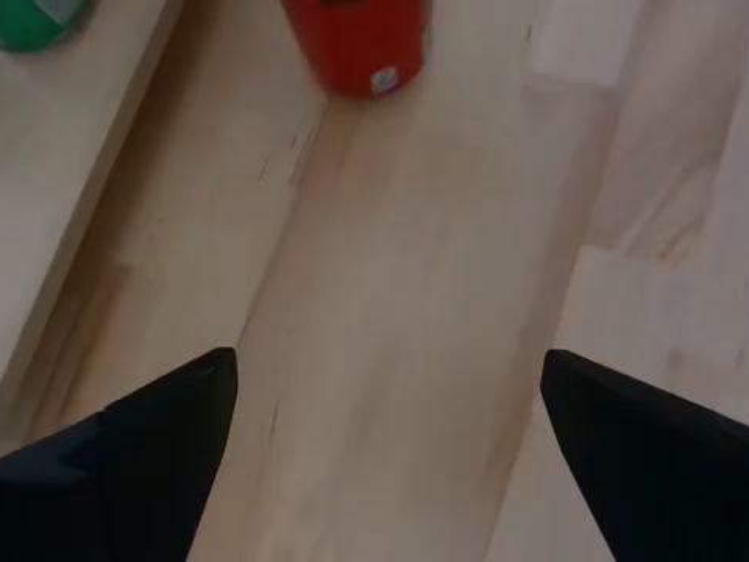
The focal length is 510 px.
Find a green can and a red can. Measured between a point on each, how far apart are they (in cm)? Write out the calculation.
Green can: pixel (21, 24), depth ≈ 22.5 cm
Red can: pixel (361, 36), depth ≈ 20.4 cm
Gap across the image ≈ 15.3 cm
Depth gap = 22.5 - 20.4 = 2.1 cm
Straight-line distance = sqrt(gap across the image^2 + depth gap^2) = sqrt(15.3^2 + 2.1^2) = 15.4 cm
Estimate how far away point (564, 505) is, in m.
0.21
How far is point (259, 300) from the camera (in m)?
0.25
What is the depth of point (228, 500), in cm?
23.3
